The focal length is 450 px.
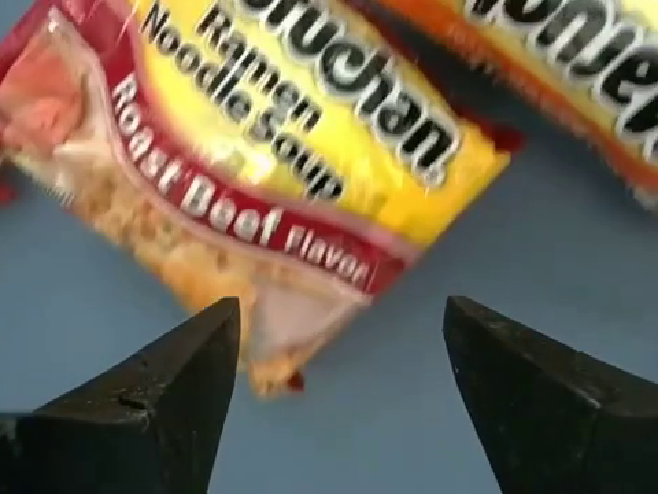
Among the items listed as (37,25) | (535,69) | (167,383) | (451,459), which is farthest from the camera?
(451,459)

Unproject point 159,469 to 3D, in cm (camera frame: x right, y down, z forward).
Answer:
(-2.4, 3.1, 6.1)

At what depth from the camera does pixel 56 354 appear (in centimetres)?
18.5

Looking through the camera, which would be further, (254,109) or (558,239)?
(558,239)

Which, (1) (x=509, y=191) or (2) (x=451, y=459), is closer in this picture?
(1) (x=509, y=191)

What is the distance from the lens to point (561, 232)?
0.14 metres

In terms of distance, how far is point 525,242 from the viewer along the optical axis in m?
0.14

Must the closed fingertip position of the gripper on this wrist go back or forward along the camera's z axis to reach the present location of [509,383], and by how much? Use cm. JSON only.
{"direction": "back", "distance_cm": 2.9}

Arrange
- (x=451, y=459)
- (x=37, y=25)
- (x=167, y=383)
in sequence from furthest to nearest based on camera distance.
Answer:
(x=451, y=459) > (x=37, y=25) > (x=167, y=383)

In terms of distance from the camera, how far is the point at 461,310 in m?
0.10

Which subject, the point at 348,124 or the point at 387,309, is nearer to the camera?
the point at 348,124

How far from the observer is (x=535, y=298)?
0.14m

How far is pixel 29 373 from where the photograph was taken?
190 millimetres

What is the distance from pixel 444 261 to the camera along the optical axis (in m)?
0.15

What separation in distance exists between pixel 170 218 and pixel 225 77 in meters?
0.04

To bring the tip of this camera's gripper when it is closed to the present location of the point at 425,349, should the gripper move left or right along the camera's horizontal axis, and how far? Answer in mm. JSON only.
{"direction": "right", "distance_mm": 27}

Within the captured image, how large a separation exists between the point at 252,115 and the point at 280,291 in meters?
0.05

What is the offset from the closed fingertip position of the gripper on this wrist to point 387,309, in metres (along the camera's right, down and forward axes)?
(0.014, 0.003, 0.044)

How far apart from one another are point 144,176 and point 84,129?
0.076 feet

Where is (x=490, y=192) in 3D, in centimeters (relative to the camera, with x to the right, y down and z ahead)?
(4.9, -1.7, 13.9)

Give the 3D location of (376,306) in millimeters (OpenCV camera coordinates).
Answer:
(16, 20, 154)

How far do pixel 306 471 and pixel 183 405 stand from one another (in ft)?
0.41

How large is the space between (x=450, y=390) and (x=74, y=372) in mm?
153

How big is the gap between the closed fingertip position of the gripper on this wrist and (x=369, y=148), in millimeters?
42

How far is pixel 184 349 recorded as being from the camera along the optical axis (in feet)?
0.25

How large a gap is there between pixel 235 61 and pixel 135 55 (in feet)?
0.09

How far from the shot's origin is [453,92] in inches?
5.24
